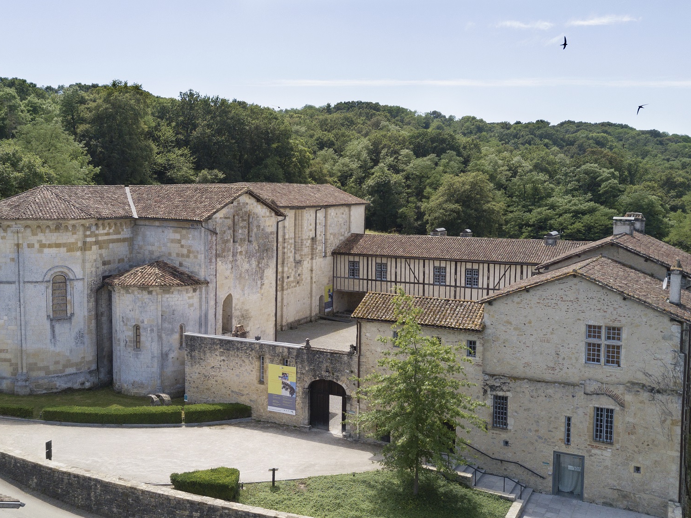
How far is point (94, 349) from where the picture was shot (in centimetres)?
3321

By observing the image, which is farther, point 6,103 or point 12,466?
point 6,103

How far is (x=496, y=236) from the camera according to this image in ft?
240

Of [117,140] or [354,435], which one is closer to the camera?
[354,435]

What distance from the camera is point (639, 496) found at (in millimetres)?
23539

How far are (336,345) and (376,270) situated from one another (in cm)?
1084

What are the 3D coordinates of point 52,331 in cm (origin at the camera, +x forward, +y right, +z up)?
(3170, -1459, -362)

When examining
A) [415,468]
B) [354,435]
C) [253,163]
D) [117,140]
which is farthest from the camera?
[253,163]

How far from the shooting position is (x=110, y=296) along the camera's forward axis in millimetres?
33864

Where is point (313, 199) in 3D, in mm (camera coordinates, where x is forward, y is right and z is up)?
(49502, -2455, 4525)

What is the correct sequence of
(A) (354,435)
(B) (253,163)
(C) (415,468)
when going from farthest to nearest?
(B) (253,163) > (A) (354,435) > (C) (415,468)

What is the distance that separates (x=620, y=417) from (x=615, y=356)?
2.20 m

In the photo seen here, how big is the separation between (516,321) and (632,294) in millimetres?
4133

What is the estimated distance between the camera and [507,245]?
46.9 m

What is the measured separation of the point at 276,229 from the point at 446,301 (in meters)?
16.2

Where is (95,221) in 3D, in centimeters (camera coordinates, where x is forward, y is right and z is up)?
(3275, -1283, 193)

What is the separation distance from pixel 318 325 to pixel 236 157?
33661 millimetres

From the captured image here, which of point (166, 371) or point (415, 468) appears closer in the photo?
point (415, 468)

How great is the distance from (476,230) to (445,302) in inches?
1689

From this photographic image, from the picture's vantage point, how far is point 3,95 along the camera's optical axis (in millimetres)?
65433

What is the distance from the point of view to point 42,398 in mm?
30958

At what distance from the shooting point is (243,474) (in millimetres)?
23867

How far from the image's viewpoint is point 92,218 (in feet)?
106
